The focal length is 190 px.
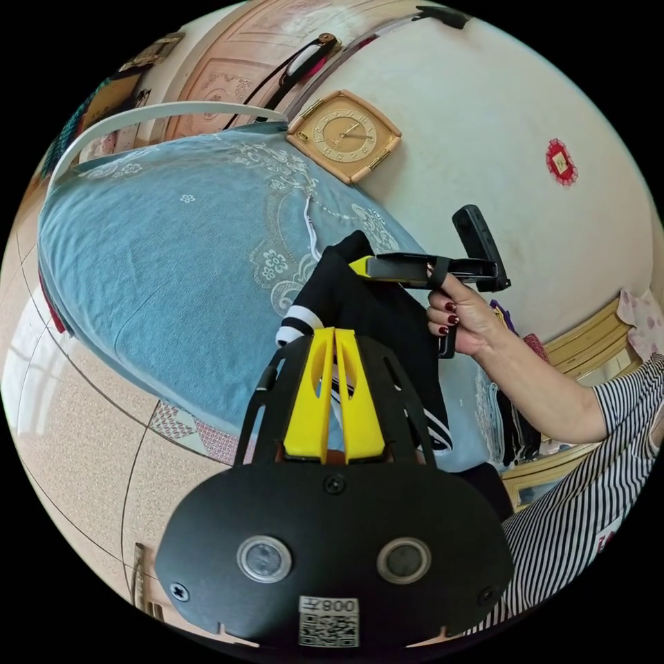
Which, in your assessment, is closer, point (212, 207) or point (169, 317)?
point (169, 317)

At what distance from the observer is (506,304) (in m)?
1.254

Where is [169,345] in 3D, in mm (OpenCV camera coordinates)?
(-183, 8, 171)

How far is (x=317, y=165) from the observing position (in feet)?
2.227

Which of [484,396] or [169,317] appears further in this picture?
[484,396]

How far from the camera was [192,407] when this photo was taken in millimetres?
188

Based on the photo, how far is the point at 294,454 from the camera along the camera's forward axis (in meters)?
0.061

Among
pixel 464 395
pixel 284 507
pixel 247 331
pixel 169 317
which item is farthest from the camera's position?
pixel 464 395

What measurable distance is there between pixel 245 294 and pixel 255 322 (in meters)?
0.043

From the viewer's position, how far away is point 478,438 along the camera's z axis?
0.577 m

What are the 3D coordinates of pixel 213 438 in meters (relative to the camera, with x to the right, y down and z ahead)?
(-0.502, 0.417, 0.656)

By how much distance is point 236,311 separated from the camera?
0.769 feet

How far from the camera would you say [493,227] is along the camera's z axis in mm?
866

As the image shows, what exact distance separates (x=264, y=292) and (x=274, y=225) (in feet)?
0.595

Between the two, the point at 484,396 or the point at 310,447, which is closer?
the point at 310,447

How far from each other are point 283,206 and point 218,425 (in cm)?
46.9

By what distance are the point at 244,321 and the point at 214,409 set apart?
11.6 centimetres

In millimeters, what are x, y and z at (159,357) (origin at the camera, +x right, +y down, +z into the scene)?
(-194, 21, 164)

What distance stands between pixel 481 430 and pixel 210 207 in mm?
1099

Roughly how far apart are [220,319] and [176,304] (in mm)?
59

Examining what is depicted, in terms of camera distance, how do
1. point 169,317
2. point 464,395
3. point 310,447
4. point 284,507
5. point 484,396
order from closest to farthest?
point 284,507
point 310,447
point 169,317
point 464,395
point 484,396

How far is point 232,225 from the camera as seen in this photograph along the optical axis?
0.280 meters

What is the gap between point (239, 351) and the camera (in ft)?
0.718
